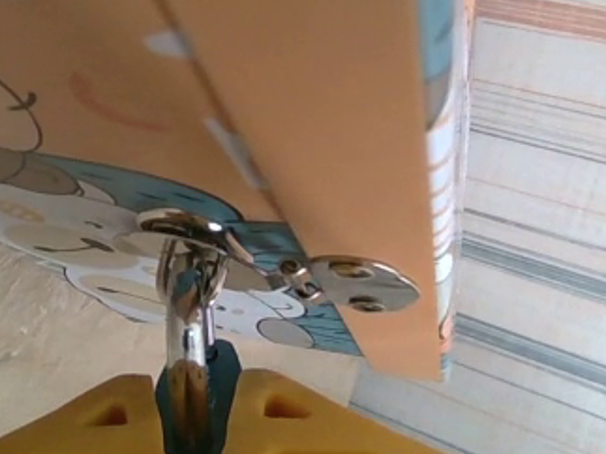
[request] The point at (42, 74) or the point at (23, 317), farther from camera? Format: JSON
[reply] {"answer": "point at (23, 317)"}
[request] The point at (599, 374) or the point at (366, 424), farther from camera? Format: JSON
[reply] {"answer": "point at (599, 374)"}
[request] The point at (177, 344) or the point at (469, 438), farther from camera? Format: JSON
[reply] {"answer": "point at (469, 438)"}
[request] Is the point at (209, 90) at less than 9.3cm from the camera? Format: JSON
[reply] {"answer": true}
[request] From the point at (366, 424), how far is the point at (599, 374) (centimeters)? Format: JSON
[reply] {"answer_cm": 66.6}
